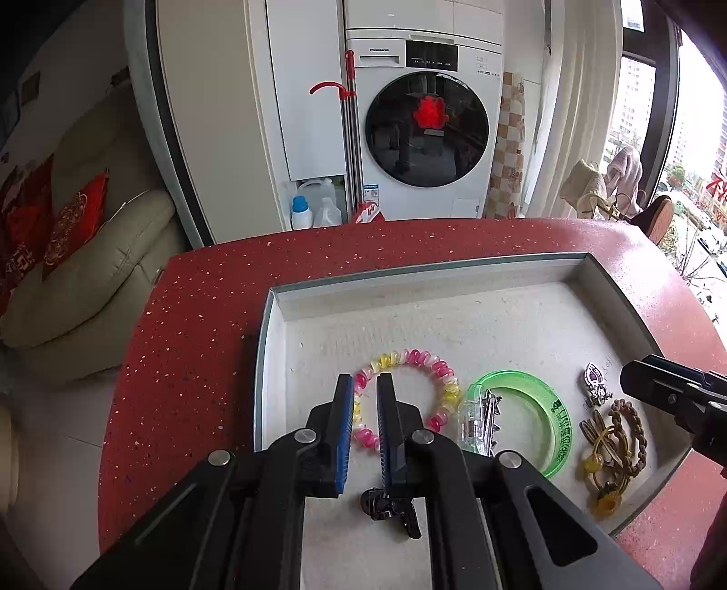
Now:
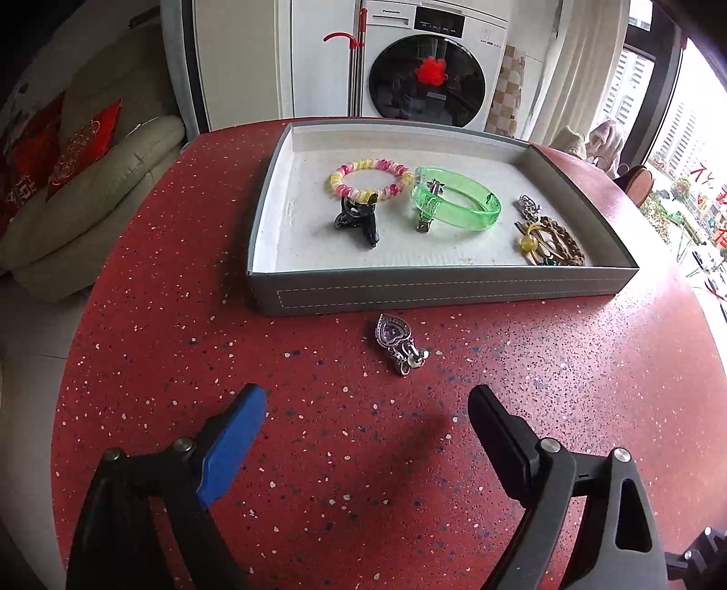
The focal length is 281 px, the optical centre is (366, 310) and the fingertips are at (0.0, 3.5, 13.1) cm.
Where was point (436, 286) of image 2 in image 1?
out of view
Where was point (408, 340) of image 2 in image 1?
out of view
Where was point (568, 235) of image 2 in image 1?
[633, 411]
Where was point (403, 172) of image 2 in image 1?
[443, 374]
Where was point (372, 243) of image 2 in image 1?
[411, 536]
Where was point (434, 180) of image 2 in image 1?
[488, 394]
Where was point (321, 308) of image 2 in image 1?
out of view
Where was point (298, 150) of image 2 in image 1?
[292, 320]
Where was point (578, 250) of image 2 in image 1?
[641, 437]
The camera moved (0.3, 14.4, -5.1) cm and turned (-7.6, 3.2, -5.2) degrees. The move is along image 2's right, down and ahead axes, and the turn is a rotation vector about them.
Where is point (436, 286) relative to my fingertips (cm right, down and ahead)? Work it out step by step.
Same point in image 1: out of view, so can't triangulate
Depth: about 14.0 cm
Right of the camera = (x - centre x) * depth / focal length = (436 - 366) * 14.0 / 281 = 3.5 cm
Down from the camera = (y - centre y) * depth / focal length = (286 - 310) * 14.0 / 281 = -1.2 cm
From the fingertips = (right, down, depth) - fingertips = (3.5, -1.2, 14.0) - (0.0, 3.5, 13.1) = (3.5, -4.7, 0.9) cm
Would closing now pinch that exact spot? no
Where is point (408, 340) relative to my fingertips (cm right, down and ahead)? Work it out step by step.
Same point in image 1: out of view, so can't triangulate
Depth: about 14.0 cm
Right of the camera = (x - centre x) * depth / focal length = (408 - 366) * 14.0 / 281 = 2.1 cm
Down from the camera = (y - centre y) * depth / focal length = (340 - 310) * 14.0 / 281 = 1.5 cm
From the fingertips = (right, down, depth) - fingertips = (2.1, 1.5, 14.0) - (0.0, 3.5, 13.1) = (2.1, -2.0, 0.9) cm
Would closing now pinch that exact spot? maybe
